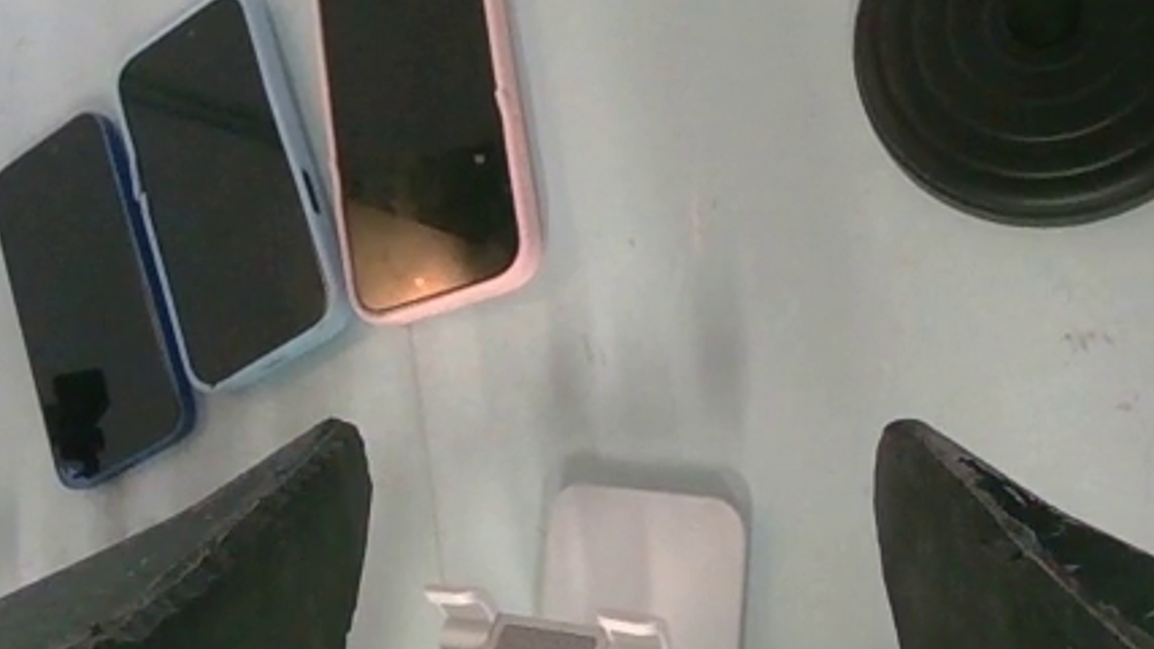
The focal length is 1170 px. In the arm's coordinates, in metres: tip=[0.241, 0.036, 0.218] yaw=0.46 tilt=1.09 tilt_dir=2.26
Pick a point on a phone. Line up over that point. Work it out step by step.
Phone: pixel (425, 128)
Where the gripper would land: (922, 462)
Offset right in the image ≈ -0.164 m
Offset up in the image ≈ 0.119 m
Image right, in the arm's axes = (cos(yaw), sin(yaw)) = (cos(0.46), sin(0.46)) = (0.896, 0.444)
Image up, in the arm's axes = (-sin(yaw), cos(yaw)) = (-0.444, 0.896)
Move = offset right × image right + offset up × image up = -0.164 × (0.896, 0.444) + 0.119 × (-0.444, 0.896) = (-0.200, 0.034) m
New position = tip + move = (0.241, 0.036) + (-0.200, 0.034) = (0.041, 0.070) m
Distance to move = √((-0.200)² + 0.034²) = 0.203 m
Already lined up (within 0.02 m)? 0.203 ≥ 0.02, so no
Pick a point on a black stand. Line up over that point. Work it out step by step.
Black stand: pixel (1063, 1)
Where the gripper would land: (922, 462)
Offset right in the image ≈ 0.050 m
Offset up in the image ≈ 0.117 m
Image right, in the arm's axes = (cos(yaw), sin(yaw)) = (cos(0.46), sin(0.46)) = (0.896, 0.444)
Image up, in the arm's axes = (-sin(yaw), cos(yaw)) = (-0.444, 0.896)
Move = offset right × image right + offset up × image up = 0.050 × (0.896, 0.444) + 0.117 × (-0.444, 0.896) = (-0.007, 0.127) m
New position = tip + move = (0.241, 0.036) + (-0.007, 0.127) = (0.234, 0.163) m
Distance to move = √((-0.007)² + 0.127²) = 0.127 m
Already lined up (within 0.02 m)? 0.127 ≥ 0.02, so no
